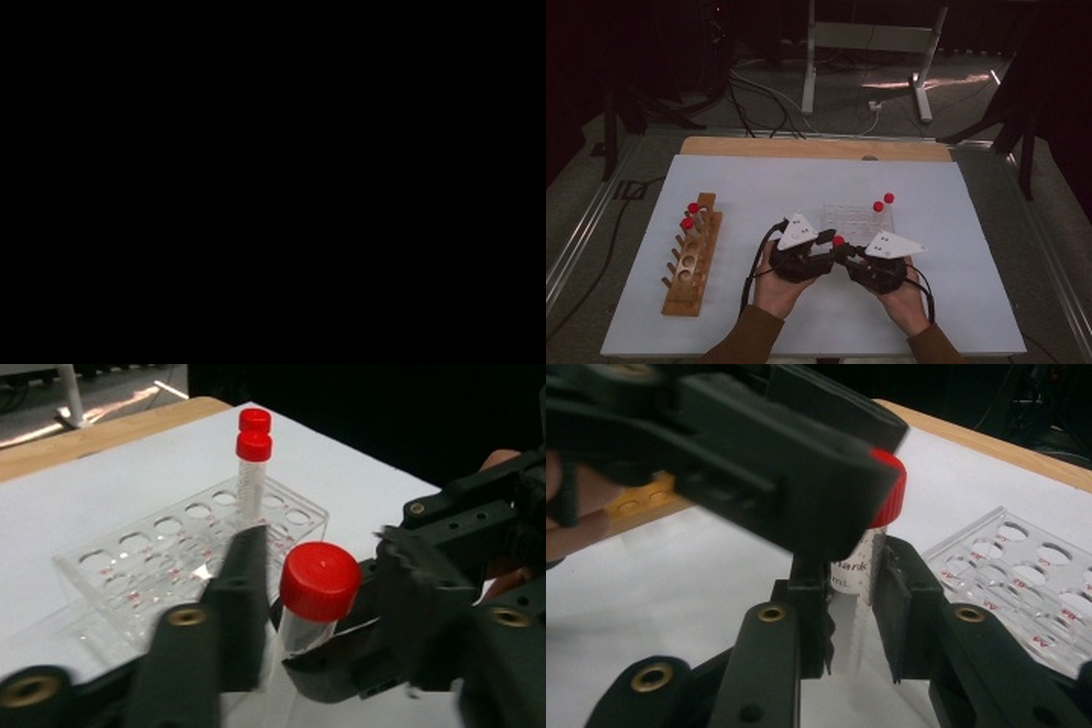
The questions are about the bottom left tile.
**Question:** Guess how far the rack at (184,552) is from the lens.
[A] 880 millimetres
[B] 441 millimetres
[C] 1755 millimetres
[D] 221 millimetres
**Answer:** [D]

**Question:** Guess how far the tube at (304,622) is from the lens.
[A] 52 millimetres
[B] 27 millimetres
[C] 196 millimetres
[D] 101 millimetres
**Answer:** [D]

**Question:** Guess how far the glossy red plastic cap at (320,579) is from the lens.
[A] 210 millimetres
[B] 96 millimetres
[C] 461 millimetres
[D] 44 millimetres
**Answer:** [B]

